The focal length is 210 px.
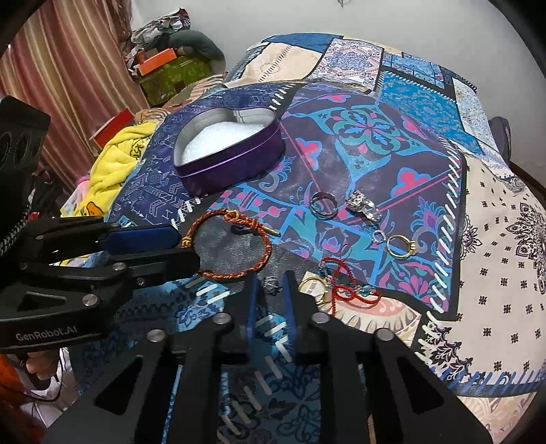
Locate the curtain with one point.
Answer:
(68, 68)

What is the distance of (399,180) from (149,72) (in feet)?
5.559

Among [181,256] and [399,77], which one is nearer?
[181,256]

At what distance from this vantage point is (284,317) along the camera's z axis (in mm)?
110

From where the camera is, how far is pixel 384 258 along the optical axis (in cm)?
12.5

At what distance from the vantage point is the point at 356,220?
0.144 meters

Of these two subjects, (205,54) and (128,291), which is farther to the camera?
(205,54)

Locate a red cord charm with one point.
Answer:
(341, 290)

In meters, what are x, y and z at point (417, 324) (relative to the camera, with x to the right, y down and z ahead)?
(0.094, 0.061, 0.095)

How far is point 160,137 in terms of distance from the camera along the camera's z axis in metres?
0.257

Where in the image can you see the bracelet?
[239, 270]

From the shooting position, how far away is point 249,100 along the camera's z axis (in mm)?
232

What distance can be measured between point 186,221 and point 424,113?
461mm

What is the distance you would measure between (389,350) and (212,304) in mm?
99

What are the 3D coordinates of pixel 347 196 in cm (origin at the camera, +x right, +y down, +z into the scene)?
(6.2, -2.2, 15.3)

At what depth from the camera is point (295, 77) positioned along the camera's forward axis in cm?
41.8

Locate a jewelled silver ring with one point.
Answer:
(362, 205)

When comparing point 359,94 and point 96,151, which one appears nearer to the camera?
point 359,94

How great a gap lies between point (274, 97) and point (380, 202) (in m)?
0.173

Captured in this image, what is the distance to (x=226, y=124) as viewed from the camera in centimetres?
19.5

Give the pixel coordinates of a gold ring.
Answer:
(401, 246)

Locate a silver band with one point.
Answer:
(322, 205)

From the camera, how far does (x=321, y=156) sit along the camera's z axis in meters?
0.166
